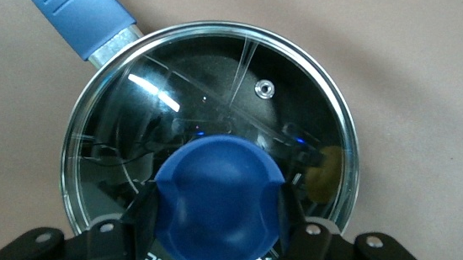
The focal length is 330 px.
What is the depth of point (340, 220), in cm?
18.0
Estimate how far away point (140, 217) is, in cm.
12.6
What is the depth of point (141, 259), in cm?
12.7
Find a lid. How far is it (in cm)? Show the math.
Position in the image: (199, 80)
Edge pixels: (68, 128), (352, 124)
Size in pixels = √((352 − 68)² + (128 − 124)²) = 284 px
Actual size ≈ 15.2 cm
Distance from the camera = focal length × actual size / size in pixels = 330 × 15.2 / 284 = 17.7 cm
